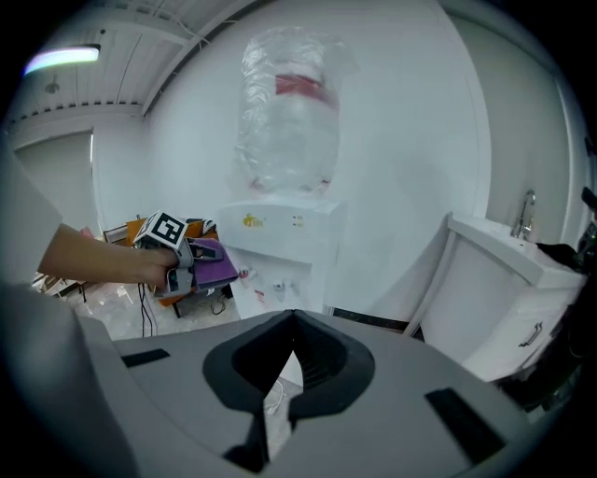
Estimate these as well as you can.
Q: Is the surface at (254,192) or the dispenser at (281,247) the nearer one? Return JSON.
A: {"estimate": "dispenser at (281,247)"}
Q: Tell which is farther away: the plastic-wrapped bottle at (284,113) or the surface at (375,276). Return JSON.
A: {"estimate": "surface at (375,276)"}
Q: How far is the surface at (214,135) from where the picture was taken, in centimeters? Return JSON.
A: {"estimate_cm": 87.1}
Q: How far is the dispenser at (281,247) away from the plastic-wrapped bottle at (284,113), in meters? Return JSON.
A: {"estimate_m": 0.270}
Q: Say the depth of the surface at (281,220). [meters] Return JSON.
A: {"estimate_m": 0.242}
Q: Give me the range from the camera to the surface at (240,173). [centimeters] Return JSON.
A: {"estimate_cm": 31.5}
